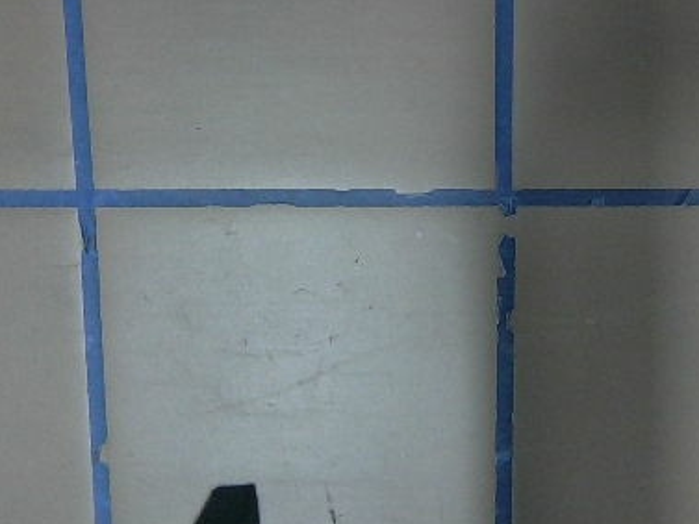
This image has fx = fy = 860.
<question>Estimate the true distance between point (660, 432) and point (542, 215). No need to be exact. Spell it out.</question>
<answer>One hundred fifty millimetres.</answer>
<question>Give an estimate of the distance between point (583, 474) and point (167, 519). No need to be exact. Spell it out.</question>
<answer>Two hundred fifty-two millimetres.</answer>
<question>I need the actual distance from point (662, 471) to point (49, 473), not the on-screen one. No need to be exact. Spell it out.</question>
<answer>Three hundred sixty-eight millimetres.</answer>
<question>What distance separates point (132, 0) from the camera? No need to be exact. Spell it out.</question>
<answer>Four hundred eighty-four millimetres.</answer>
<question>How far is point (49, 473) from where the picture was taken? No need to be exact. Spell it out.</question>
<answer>Five hundred fifty millimetres.</answer>
